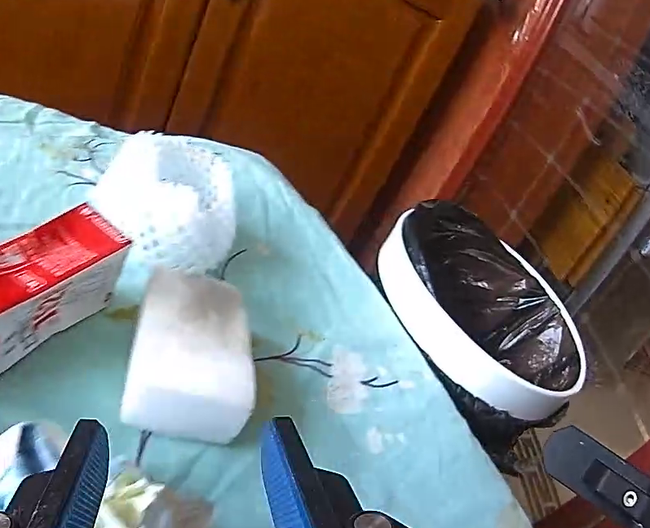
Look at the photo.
nearer the camera? the spot at 238,452 or the spot at 324,113
spot at 238,452
nearer the camera? the spot at 276,147 or the spot at 388,402
spot at 388,402
nearer the camera? the spot at 89,146 or the spot at 563,332
spot at 89,146
I'd like the distance from the camera to the spot at 352,313. (in inches) Digits only.
12.6
Length of the straight line joining the spot at 388,402 and the spot at 352,313? (in inches) Digits only.
2.6
Estimate, in the real 3D scene, the distance from the spot at 324,113 to the spot at 238,452. (in inches) Digits only.
31.0
